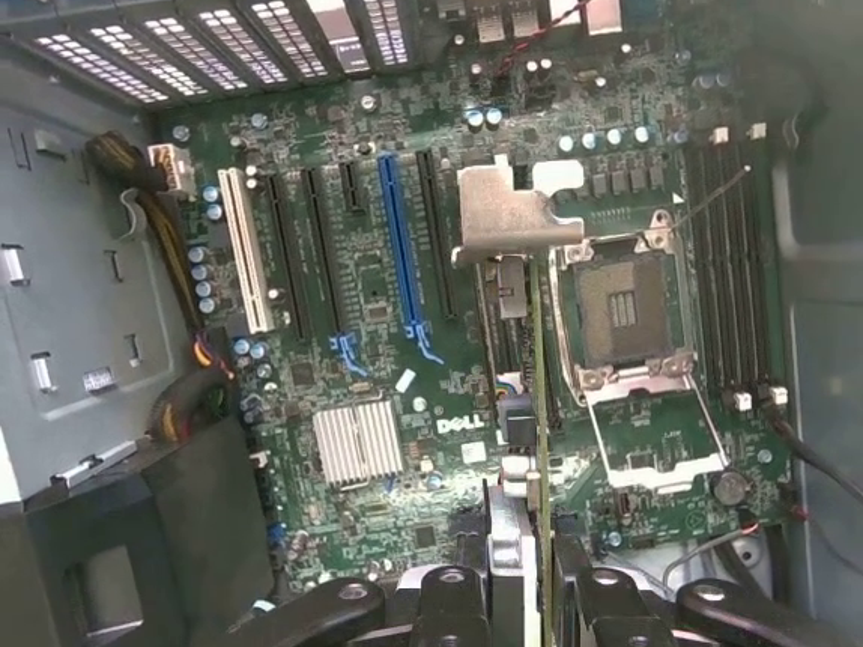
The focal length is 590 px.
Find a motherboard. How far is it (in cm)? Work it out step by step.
Location: (369, 220)
Edges: (228, 333), (775, 265)
Apparent span = sqrt((775 - 228)^2 + (333 - 265)^2) = 551 px
Real span: about 30.7 cm
Distance = focal length * real span / apparent span = 590 * 30.7 / 551 = 32.9 cm
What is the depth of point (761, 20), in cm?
30.8
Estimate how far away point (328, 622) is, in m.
0.09
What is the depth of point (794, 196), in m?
0.31
